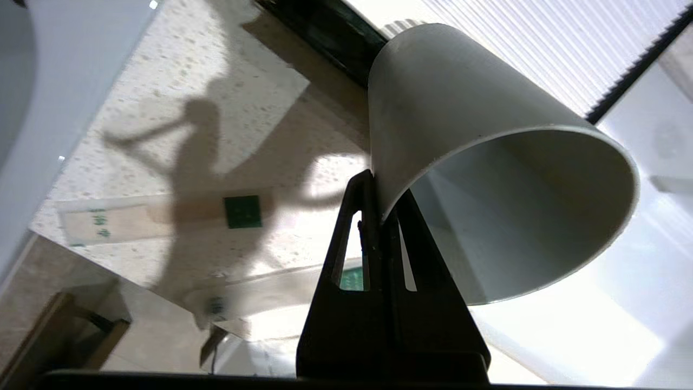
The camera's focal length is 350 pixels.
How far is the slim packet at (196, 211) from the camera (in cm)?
28.1
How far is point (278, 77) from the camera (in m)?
0.26
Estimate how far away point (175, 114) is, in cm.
26.5
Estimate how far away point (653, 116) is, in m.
0.35
